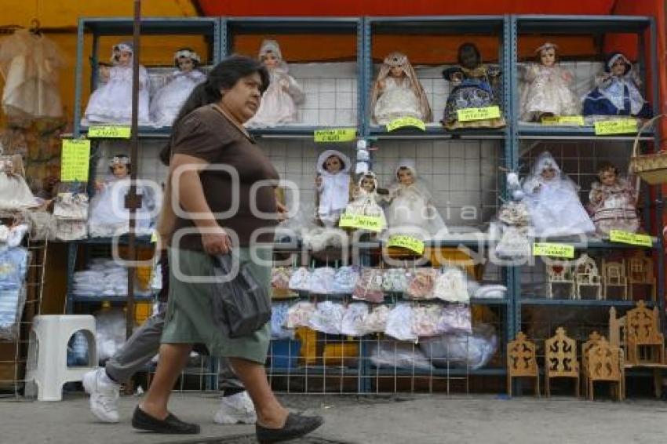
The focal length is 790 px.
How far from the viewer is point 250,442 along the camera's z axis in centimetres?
343

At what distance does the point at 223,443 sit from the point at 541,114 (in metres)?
3.23

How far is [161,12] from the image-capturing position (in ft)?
21.0

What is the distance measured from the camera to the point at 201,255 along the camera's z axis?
3.22 metres

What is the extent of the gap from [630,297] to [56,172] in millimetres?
4340

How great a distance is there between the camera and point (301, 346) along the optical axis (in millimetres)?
5352

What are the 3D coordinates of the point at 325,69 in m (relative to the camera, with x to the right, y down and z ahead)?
(-0.06, -1.10, 5.72)

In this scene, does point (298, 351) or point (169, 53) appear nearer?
point (298, 351)

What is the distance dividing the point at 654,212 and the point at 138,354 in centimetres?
362

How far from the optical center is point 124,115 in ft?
18.1

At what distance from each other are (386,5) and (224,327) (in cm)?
420

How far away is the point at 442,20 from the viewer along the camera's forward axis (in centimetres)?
547

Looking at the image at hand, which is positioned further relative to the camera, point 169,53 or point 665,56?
point 169,53

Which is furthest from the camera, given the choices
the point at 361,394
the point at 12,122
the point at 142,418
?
the point at 12,122

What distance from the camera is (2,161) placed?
5.43m

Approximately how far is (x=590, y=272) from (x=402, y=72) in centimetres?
188

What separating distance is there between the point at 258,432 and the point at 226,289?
2.02ft

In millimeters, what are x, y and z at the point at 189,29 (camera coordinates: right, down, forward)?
(-1044, -1397, 5734)

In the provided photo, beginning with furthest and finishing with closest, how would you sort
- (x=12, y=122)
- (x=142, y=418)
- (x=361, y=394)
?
(x=12, y=122) > (x=361, y=394) > (x=142, y=418)

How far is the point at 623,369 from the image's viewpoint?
4.90 m

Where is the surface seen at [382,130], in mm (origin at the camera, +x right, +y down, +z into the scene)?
(335, -625, 5402)

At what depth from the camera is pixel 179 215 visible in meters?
3.26

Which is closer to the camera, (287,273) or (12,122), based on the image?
(287,273)
